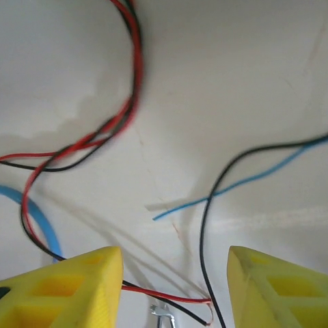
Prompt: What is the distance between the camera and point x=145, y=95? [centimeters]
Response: 20.2 cm or so.

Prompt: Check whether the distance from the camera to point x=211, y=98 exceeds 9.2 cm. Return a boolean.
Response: true

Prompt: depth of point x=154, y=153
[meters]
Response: Somewhere near 0.210 m.

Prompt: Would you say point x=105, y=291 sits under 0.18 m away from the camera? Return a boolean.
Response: true

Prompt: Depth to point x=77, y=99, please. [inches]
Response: About 8.8 in.

